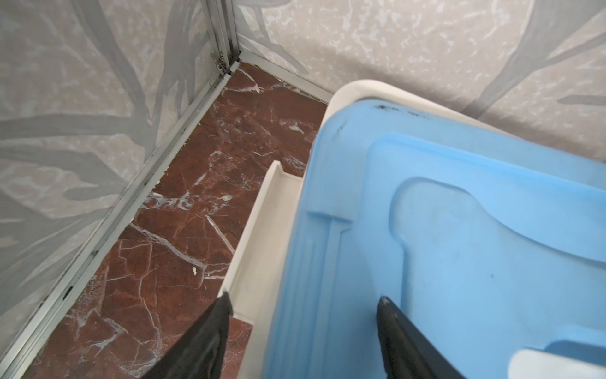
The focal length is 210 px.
The camera is separated from the spot at pixel [462, 131] by 12.0 centimetres.
As far as I can tell, the blue lid at [459, 230] is 11.3 centimetres from the camera.
Out of the spot at pixel [190, 130] and the spot at pixel [390, 257], closest to the camera is the spot at pixel [390, 257].
The spot at pixel [481, 246] appears at a camera distance of 11.2 centimetres.
